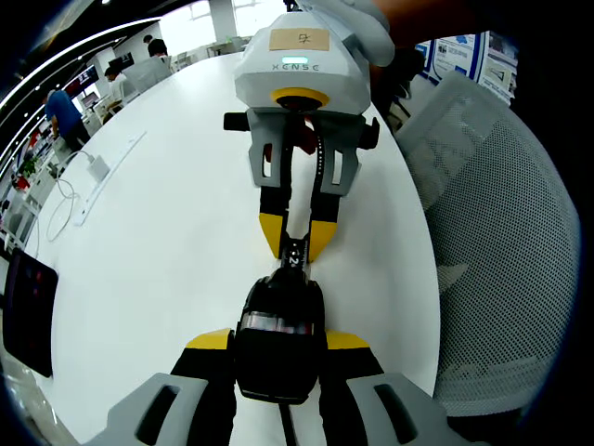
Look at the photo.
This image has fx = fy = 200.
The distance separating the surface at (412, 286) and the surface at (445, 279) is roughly 7.0 cm.
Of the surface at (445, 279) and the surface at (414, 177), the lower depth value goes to the surface at (445, 279).
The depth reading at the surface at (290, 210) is 21.8 cm.
